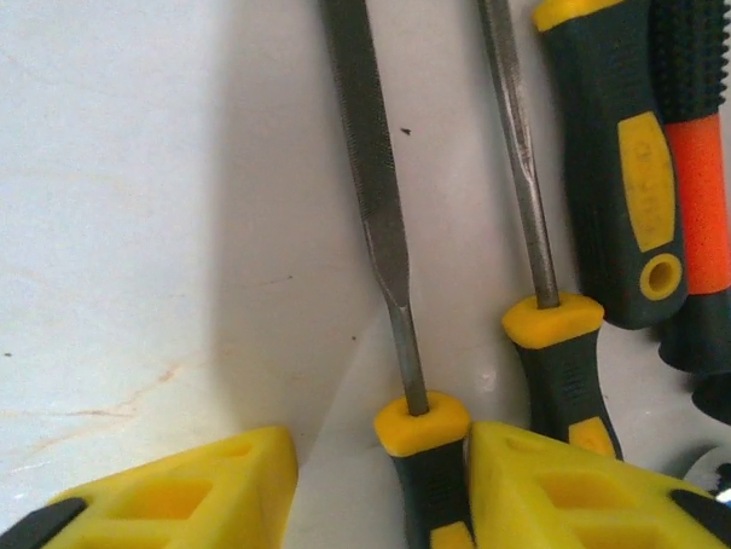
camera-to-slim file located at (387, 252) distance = 8.0 cm
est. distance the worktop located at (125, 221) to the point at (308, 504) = 6.4 cm
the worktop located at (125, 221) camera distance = 7.4 cm
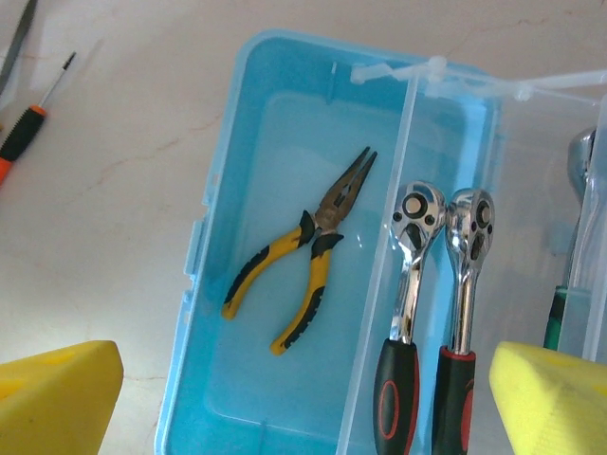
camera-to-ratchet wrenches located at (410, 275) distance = 19.1 cm
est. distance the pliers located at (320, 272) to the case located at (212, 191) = 9.8 cm
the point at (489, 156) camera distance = 21.1 cm
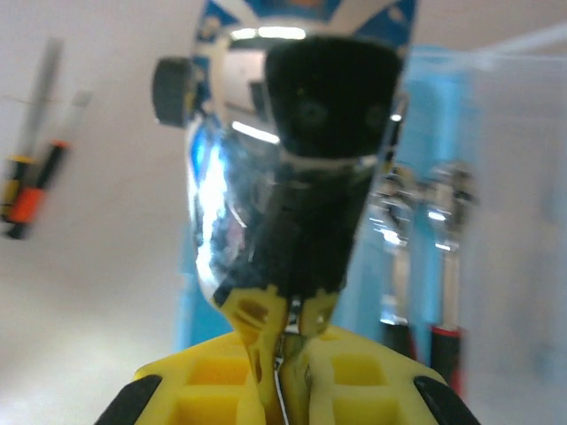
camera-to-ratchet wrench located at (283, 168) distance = 4.6 cm
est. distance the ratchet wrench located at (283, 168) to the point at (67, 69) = 35.6 cm
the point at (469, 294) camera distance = 25.1 cm
